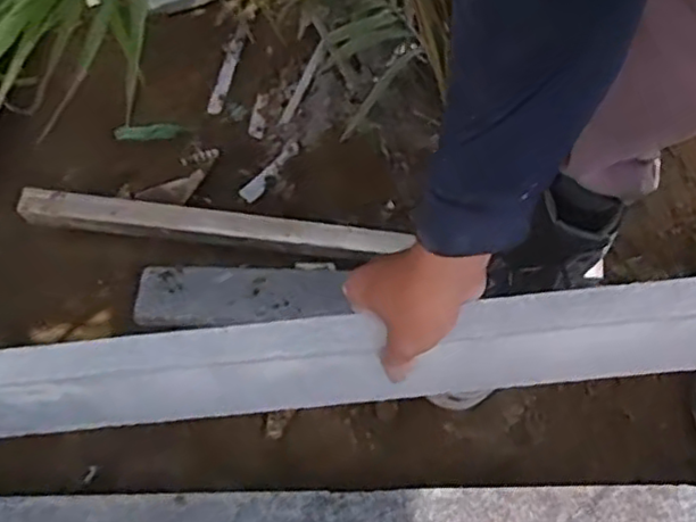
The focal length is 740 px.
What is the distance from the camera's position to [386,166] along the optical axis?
33.55 inches

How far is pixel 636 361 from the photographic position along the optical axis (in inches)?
21.27

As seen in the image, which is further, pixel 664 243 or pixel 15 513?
pixel 664 243

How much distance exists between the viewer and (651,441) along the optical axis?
0.71m

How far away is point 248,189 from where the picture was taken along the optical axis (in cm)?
89.8

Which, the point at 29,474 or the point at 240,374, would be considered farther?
the point at 29,474

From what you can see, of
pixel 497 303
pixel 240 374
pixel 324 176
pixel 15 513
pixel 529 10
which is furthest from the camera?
pixel 324 176

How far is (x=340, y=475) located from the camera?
73.8cm

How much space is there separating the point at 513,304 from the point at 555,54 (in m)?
0.22

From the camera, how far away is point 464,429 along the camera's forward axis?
0.74m

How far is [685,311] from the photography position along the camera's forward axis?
1.621ft

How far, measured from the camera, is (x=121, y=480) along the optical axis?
75.4 centimetres

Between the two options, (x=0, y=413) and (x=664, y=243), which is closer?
(x=0, y=413)

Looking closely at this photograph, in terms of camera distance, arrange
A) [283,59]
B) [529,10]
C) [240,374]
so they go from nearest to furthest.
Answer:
1. [529,10]
2. [240,374]
3. [283,59]

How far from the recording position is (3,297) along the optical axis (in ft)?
2.78

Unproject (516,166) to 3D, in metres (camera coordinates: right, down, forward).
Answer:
(0.093, -0.052, 0.397)

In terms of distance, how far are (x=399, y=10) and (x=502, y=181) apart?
41.9 cm

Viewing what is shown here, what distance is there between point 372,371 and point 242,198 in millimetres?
387

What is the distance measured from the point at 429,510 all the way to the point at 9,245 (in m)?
0.54

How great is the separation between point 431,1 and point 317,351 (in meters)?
0.41

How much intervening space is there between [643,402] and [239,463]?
40.5 cm

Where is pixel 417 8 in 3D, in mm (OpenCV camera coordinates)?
(74, -265, 765)

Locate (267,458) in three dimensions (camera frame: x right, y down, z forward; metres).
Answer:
(-0.071, 0.189, 0.749)
